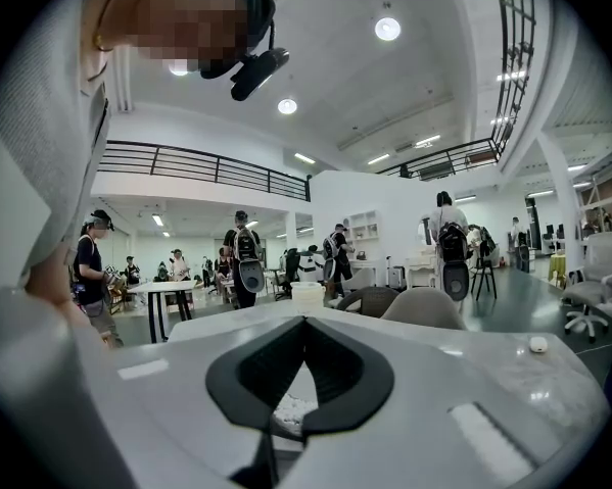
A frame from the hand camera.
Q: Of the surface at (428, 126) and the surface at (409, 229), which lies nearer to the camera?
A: The surface at (409, 229) is nearer.
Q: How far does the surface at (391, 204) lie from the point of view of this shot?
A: 3.22 m, roughly.
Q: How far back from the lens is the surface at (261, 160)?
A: It's 4.31 m away.
